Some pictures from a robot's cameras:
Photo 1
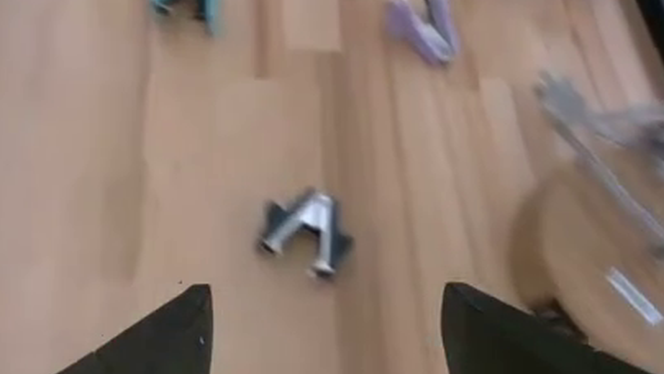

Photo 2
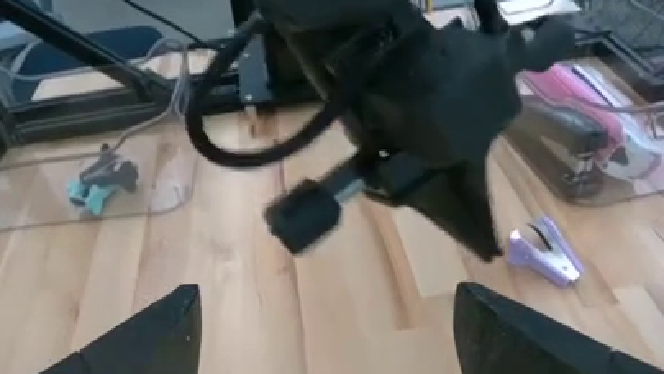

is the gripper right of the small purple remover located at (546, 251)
no
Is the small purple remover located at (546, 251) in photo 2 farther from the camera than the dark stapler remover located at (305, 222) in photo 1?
yes
